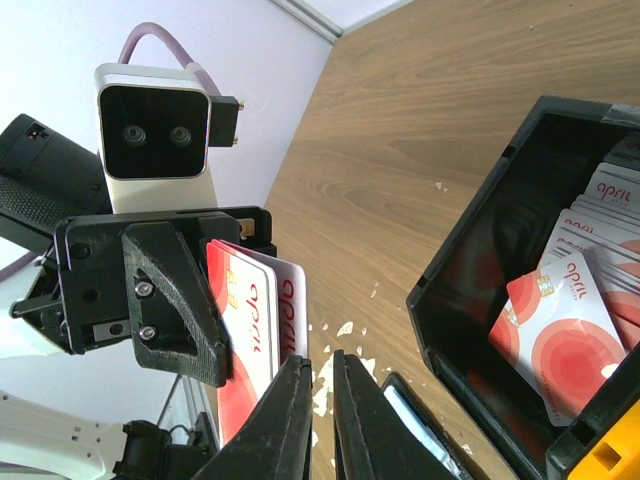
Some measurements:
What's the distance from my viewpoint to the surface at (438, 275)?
23.6 centimeters.
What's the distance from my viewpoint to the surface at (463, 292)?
24.9 centimeters.
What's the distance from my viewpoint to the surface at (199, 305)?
13.7 centimeters.
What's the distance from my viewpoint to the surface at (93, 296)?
17.9 centimeters.
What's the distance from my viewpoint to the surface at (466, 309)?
25.6 centimeters.
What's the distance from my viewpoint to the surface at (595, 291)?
20.3 centimeters.
